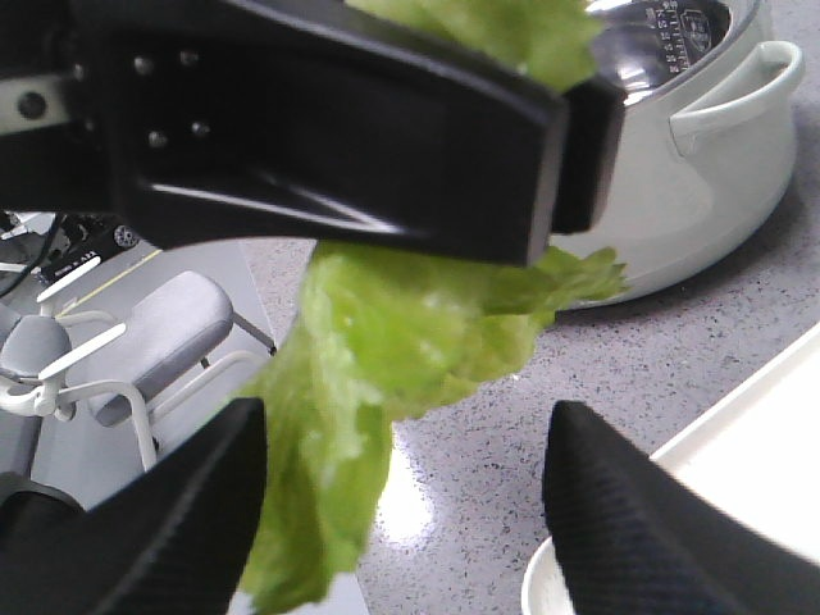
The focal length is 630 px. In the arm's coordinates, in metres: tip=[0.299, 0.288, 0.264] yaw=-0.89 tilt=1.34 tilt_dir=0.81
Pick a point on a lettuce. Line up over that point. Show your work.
Lettuce: pixel (397, 336)
Spot straight below the gripper: (409, 446)
Offset right in the image ~ 0.012 m
Offset up in the image ~ -0.004 m
Image right, in the arm's axes = (cos(yaw), sin(yaw)) = (cos(-0.89), sin(-0.89)) = (0.629, -0.777)
Image up, in the arm's axes = (-sin(yaw), cos(yaw)) = (0.777, 0.629)
Move = offset right * image right + offset up * image up = 0.012 * (0.629, -0.777) + (-0.004) * (0.777, 0.629) = (0.004, -0.012) m
New position = tip + move = (0.299, 0.288) + (0.004, -0.012) = (0.303, 0.276) m
Distance to move = sqrt(0.004**2 + (-0.012)**2) = 0.013 m
Lined up to begin with (within 0.02 m)? 0.013 < 0.02, so yes
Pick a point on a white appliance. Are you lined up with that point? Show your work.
White appliance: pixel (707, 153)
Spot straight below the gripper: (409, 446)
Offset right in the image ~ 0.119 m
Offset up in the image ~ 0.231 m
Image right, in the arm's axes = (cos(yaw), sin(yaw)) = (cos(-0.89), sin(-0.89)) = (0.629, -0.777)
Image up, in the arm's axes = (-sin(yaw), cos(yaw)) = (0.777, 0.629)
Move = offset right * image right + offset up * image up = 0.119 * (0.629, -0.777) + 0.231 * (0.777, 0.629) = (0.254, 0.053) m
New position = tip + move = (0.299, 0.288) + (0.254, 0.053) = (0.553, 0.341) m
Distance to move = sqrt(0.254**2 + 0.053**2) = 0.259 m
Lined up (within 0.02 m)? 0.259 >= 0.02, so no
